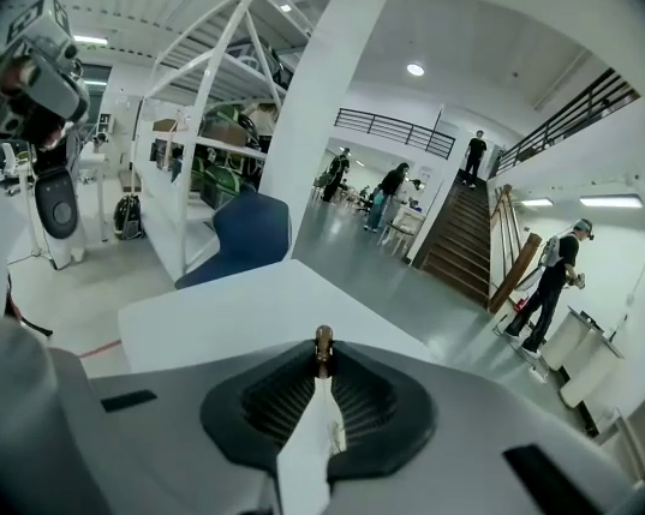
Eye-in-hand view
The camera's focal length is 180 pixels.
(1) What's the z-distance of the staircase located at [464, 247] from the camera?
Options: 2.7 m | 1.4 m
Solution: 2.7 m
(2) How much distance lies between the staircase located at [464, 247] and the spot at [408, 138], point to point?
Options: 4.1 m | 1.9 m
Solution: 4.1 m
(3) Seen from the camera, which is farther off, the spot at [429, 274] or the spot at [408, 138]?
Options: the spot at [429, 274] | the spot at [408, 138]
Solution: the spot at [408, 138]
(4) Can you tell if the spot at [195, 316] is more than 0.57 m away from the camera?
Options: No | Yes
Solution: No
